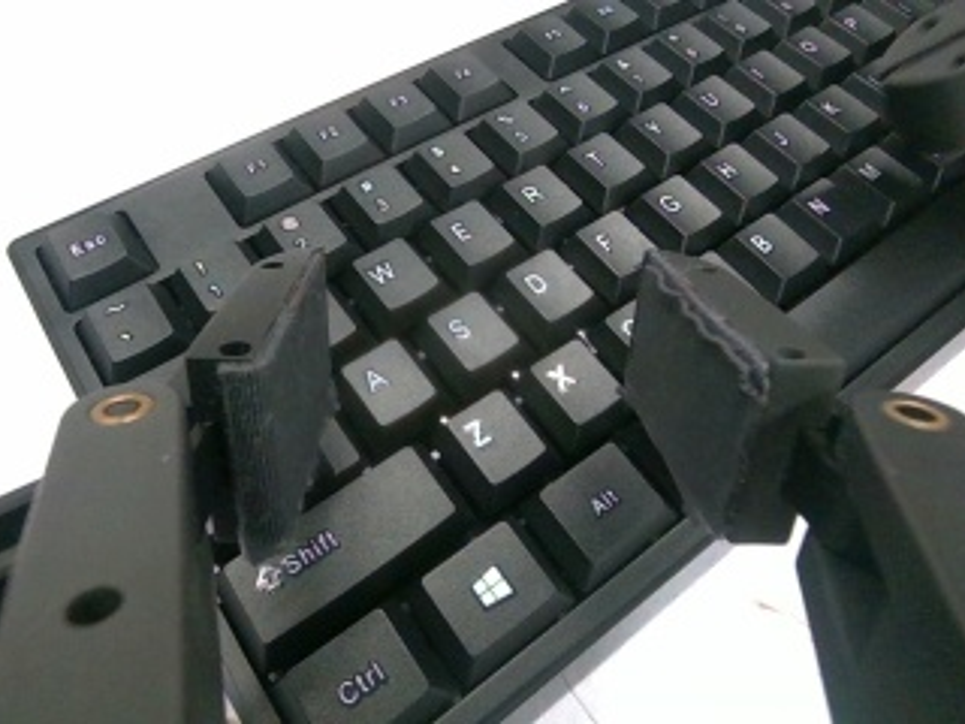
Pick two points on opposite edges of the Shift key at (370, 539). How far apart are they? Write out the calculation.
Physical size: about 3.8 cm
Edges: (238, 629), (443, 491)
Size in pixels = sqrt((443 - 238)^2 + (629 - 491)^2) = 247 px
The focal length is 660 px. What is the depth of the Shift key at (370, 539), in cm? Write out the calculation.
Depth = focal length * physical size / size in pixels = 660 * 3.8 / 247 = 10.2 cm
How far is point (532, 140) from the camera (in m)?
0.149
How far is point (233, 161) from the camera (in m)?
0.142
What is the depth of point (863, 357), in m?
0.128
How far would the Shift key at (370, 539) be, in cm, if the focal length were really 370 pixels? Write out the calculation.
Depth = focal length * physical size / size in pixels = 370 * 3.8 / 247 = 5.7 cm
